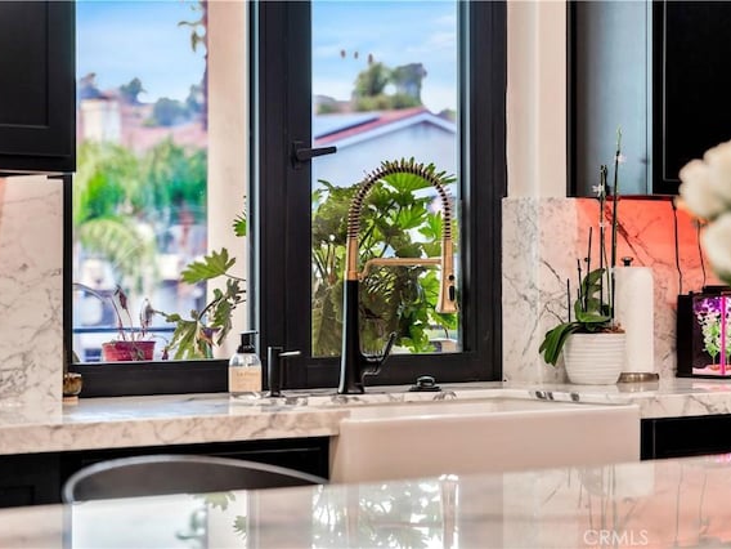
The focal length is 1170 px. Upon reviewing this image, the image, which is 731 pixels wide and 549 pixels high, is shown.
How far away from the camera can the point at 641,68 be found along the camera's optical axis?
3.40 metres

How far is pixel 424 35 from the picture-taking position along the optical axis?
3674 mm

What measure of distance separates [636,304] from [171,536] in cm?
236

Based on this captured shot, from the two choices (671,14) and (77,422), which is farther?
(671,14)

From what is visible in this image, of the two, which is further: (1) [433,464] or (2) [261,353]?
(2) [261,353]

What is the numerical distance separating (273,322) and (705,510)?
1957 millimetres

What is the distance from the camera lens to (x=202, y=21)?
12.0 feet

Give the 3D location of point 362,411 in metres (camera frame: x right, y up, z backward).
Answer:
(-0.01, -0.35, -2.95)

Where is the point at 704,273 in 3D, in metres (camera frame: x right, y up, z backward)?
(1.10, 0.00, -3.78)

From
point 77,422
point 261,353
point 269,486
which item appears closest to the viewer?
point 269,486

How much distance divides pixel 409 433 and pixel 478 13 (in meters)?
1.50

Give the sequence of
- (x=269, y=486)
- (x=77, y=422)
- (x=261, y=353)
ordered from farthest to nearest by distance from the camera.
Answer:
(x=261, y=353) > (x=77, y=422) > (x=269, y=486)

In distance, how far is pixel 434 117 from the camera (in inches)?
145

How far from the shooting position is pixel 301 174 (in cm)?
336

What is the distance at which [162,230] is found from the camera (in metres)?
3.69

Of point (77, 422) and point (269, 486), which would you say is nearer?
point (269, 486)

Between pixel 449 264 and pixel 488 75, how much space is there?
73 centimetres

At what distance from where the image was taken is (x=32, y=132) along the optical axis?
260 cm

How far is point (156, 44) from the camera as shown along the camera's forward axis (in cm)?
364

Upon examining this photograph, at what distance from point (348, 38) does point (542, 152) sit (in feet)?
2.26

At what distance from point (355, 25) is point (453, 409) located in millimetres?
1217

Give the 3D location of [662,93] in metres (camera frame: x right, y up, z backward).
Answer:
(0.86, 0.52, -3.36)

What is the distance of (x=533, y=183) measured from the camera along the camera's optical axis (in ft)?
11.6
